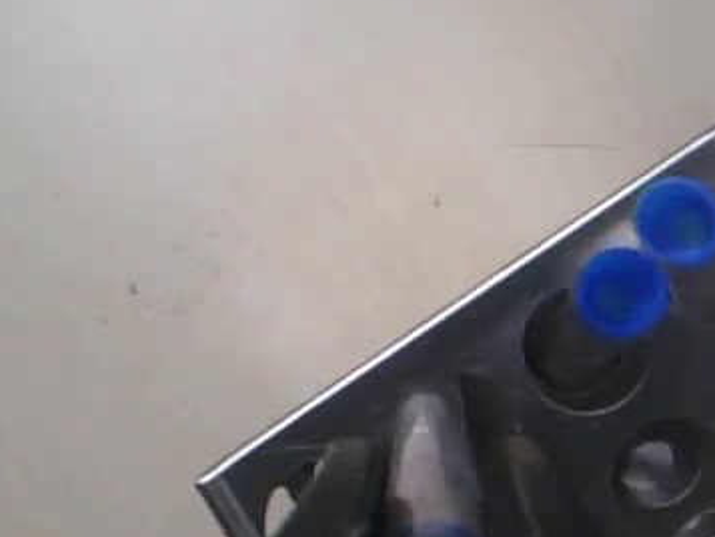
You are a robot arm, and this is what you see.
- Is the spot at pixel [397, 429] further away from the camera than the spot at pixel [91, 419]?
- no
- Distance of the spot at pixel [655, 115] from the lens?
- around 245 mm
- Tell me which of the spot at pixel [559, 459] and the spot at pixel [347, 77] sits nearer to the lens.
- the spot at pixel [559, 459]
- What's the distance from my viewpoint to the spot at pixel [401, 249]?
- around 253 mm
